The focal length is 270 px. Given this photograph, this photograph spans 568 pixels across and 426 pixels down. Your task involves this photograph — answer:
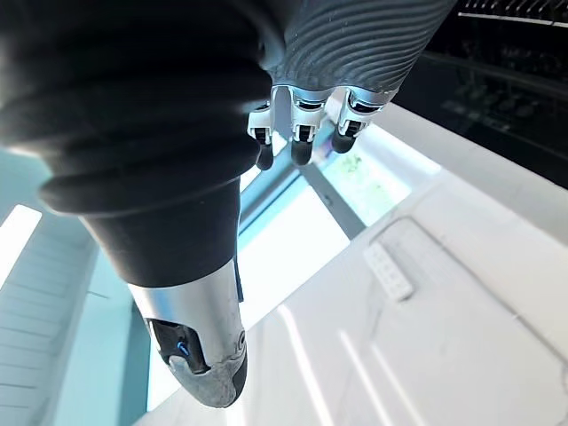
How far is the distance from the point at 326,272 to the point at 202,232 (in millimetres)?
912

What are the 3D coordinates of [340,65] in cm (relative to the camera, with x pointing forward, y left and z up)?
(9.3, -2.2, 5.5)

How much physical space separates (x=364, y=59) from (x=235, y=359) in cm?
10.5

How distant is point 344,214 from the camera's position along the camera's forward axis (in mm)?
1069

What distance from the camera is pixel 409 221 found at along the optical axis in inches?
33.33

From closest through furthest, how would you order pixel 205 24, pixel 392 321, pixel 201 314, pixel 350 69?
pixel 205 24
pixel 201 314
pixel 350 69
pixel 392 321

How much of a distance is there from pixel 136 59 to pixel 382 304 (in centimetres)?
85.0

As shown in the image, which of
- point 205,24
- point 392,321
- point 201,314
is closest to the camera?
point 205,24

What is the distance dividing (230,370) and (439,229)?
73.7 cm

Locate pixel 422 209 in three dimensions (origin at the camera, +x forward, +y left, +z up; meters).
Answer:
(0.687, -0.374, 0.036)

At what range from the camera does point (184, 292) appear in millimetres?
65

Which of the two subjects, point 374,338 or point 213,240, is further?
point 374,338

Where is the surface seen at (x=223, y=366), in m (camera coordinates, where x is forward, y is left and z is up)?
(0.078, 0.015, -0.041)

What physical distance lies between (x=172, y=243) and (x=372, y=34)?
8.0 cm

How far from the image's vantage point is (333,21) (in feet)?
0.239

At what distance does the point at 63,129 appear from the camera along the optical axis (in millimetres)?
47

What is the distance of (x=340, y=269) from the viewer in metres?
0.910

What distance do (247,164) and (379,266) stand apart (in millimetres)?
848

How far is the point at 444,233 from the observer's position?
676mm

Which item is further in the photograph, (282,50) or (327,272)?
(327,272)

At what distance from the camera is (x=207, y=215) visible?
0.194 ft

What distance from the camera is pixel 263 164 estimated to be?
0.171 m

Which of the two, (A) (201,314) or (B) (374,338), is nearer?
(A) (201,314)
